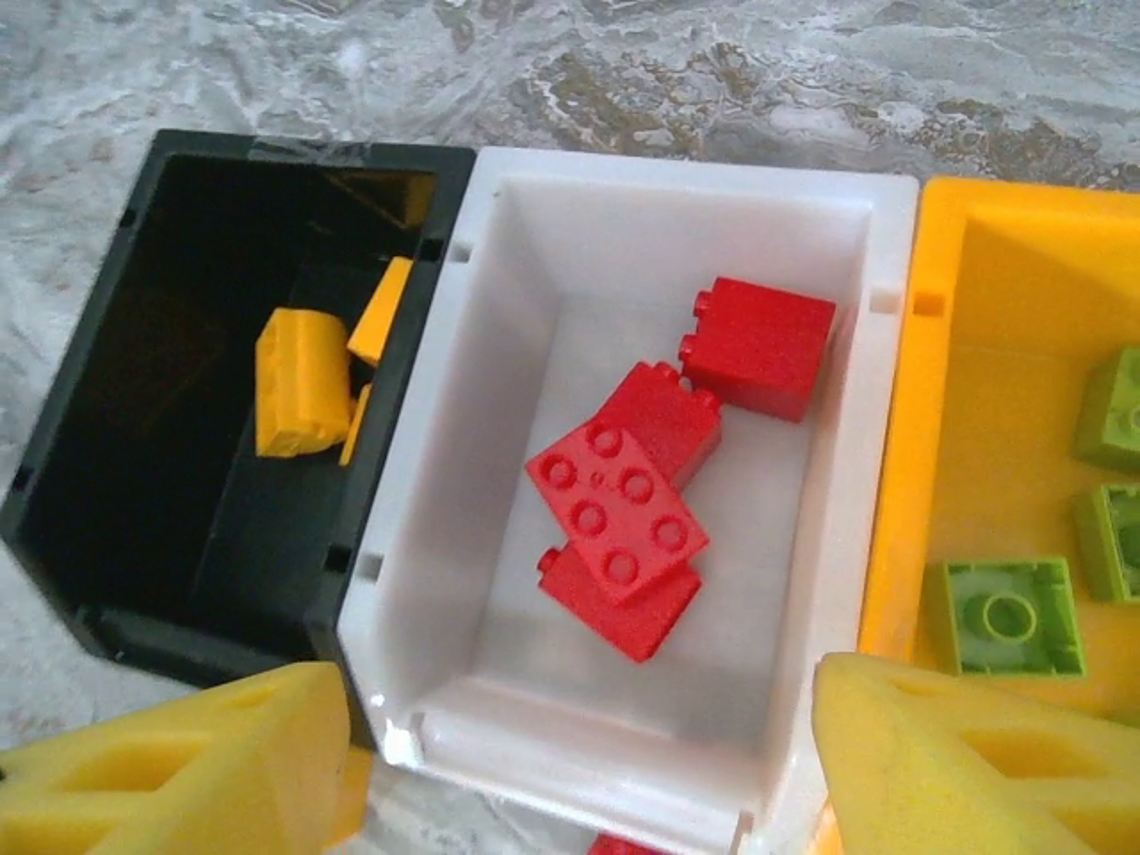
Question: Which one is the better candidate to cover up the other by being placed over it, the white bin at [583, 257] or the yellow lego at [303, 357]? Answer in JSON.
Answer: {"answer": "the white bin"}

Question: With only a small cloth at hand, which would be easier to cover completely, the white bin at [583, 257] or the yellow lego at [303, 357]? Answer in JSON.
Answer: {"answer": "the yellow lego"}

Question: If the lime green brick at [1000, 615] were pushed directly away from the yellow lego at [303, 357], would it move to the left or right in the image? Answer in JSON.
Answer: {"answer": "right"}

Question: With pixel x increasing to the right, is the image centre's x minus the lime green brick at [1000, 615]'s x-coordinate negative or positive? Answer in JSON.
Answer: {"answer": "negative"}

